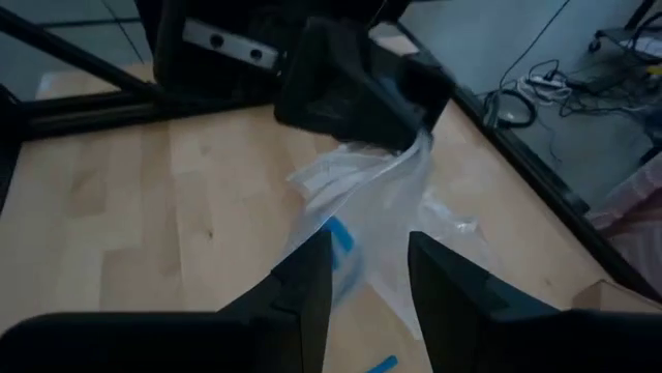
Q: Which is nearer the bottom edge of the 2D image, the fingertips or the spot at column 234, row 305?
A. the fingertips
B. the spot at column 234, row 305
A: B.
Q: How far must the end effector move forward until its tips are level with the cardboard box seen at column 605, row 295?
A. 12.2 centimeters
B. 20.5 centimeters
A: B.
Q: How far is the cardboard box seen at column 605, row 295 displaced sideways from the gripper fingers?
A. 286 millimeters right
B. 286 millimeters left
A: A.
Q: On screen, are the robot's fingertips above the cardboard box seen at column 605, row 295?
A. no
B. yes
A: B.
